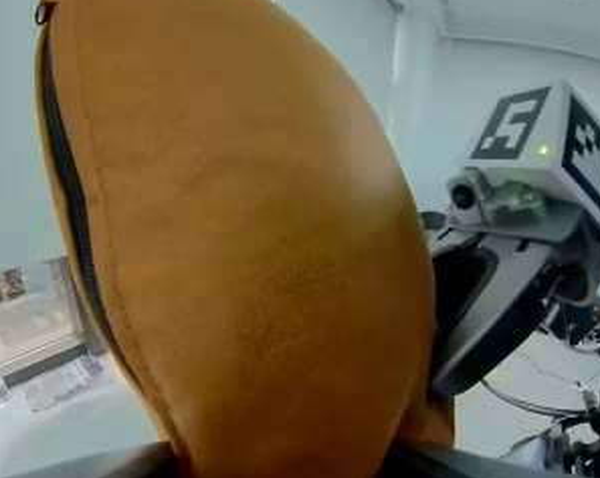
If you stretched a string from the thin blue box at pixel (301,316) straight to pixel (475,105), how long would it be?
I can't see the thin blue box here.
